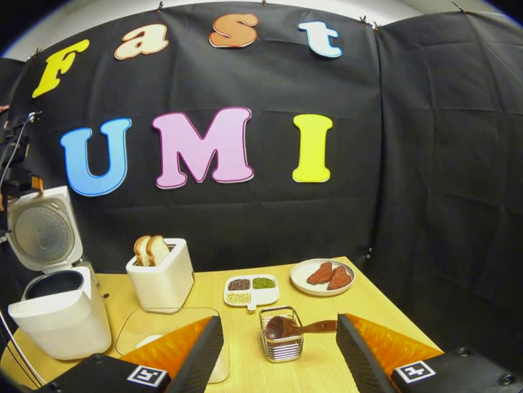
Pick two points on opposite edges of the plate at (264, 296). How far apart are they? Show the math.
Real size ≈ 16.3 cm
Opposite edges: (223, 292), (279, 292)
Size in the image = 279 − 223 = 56 px
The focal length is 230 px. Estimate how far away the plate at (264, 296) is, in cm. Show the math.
Depth = focal length × real size ÷ size in the image = 230 × 16.3 ÷ 56 = 66.9 cm
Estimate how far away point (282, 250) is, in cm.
93.1
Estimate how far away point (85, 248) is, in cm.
71.4
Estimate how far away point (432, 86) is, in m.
0.65
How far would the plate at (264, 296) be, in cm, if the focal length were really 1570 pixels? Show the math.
Depth = focal length × real size ÷ size in the image = 1570 × 16.3 ÷ 56 = 457.0 cm
